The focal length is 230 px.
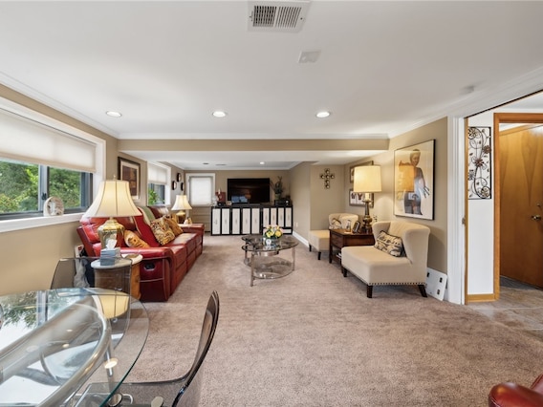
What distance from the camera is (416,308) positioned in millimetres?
2581

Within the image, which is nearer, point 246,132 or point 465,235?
point 465,235

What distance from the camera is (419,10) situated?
4.13 feet

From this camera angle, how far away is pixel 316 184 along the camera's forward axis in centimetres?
553

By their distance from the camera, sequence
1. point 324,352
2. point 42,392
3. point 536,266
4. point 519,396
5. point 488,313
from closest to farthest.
1. point 519,396
2. point 42,392
3. point 324,352
4. point 488,313
5. point 536,266

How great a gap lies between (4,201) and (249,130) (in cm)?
277

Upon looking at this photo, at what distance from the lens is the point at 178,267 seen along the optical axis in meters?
3.01

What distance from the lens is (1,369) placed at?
898mm

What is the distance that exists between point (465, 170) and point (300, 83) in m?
2.11

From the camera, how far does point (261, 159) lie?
15.3 ft

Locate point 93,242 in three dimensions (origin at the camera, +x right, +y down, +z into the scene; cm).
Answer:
(-204, 44, 254)

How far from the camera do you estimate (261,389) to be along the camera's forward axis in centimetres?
144

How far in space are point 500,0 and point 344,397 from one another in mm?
2290

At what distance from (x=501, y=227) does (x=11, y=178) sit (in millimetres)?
6072

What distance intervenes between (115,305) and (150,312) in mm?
1031

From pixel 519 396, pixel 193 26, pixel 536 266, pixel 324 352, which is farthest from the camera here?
pixel 536 266

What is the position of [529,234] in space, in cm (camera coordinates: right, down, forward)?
(340, 41, 327)

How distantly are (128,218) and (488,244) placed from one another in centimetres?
467

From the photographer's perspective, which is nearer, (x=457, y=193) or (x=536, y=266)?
(x=457, y=193)

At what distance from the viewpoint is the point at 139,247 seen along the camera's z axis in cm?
279

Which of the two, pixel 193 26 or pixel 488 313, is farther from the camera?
pixel 488 313

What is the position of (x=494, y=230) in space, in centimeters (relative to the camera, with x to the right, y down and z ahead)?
(256, 31, 283)

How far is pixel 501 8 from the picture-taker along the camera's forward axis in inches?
50.0
